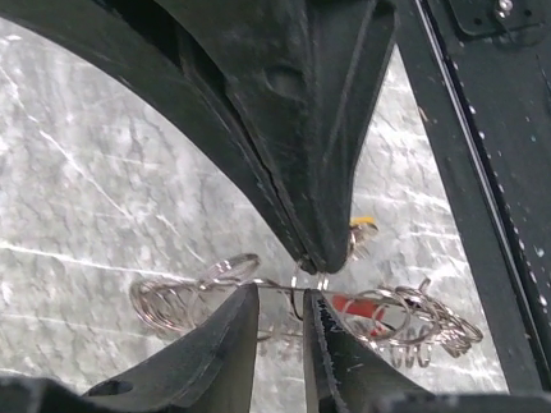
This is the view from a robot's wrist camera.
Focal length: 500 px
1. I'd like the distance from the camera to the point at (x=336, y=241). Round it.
Estimated at 15 cm.
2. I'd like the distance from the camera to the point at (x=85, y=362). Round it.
Estimated at 30 cm.
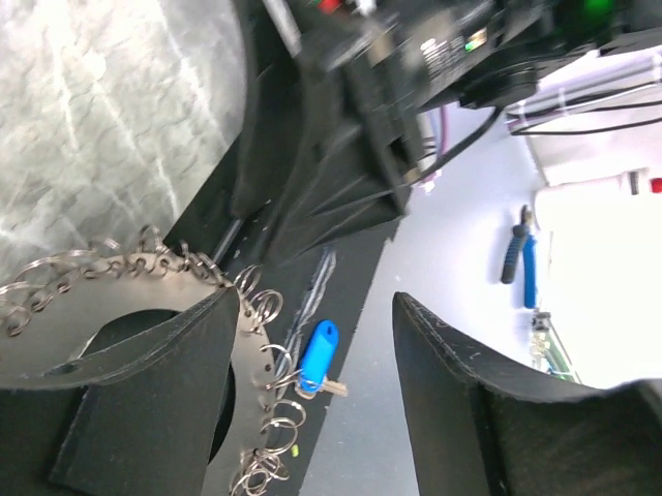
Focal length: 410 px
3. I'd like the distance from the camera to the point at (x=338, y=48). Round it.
Estimated at 13 cm.
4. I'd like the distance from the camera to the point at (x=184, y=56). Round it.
Estimated at 22 cm.
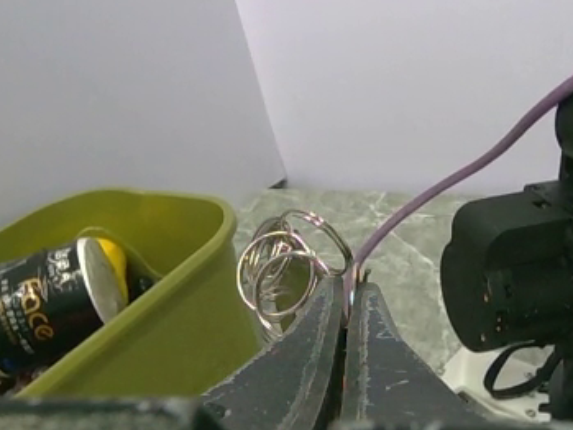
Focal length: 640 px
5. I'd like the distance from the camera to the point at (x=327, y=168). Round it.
Estimated at 101 cm.
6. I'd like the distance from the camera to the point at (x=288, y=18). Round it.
Estimated at 91 cm.
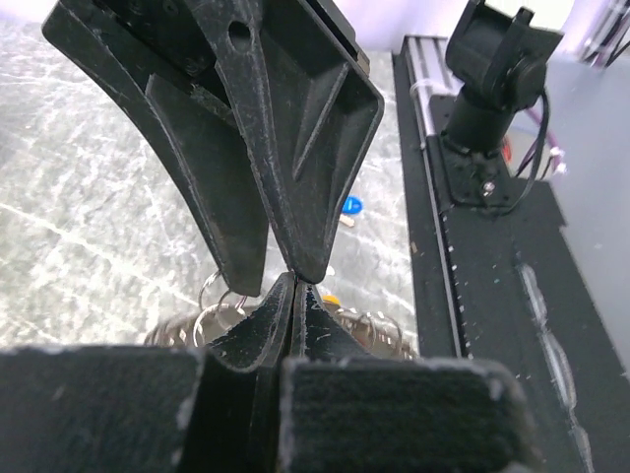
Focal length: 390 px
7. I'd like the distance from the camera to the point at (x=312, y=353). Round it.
Estimated at 8 cm.
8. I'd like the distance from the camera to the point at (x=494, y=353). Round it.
Estimated at 29 cm.
